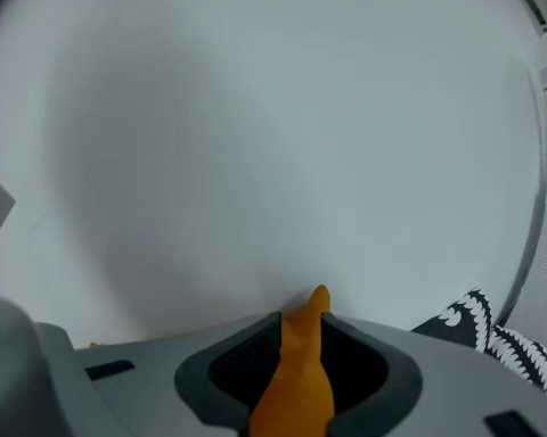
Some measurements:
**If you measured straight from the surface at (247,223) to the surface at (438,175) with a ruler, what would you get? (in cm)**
22.6 cm

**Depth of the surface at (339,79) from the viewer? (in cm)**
12.9 cm

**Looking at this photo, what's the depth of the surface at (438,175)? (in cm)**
14.8 cm

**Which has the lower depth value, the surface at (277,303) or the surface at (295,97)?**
The surface at (295,97)

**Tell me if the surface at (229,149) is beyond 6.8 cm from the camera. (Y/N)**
Y

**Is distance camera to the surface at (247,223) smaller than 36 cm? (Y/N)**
Y

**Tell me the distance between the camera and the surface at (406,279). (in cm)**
17.7 cm

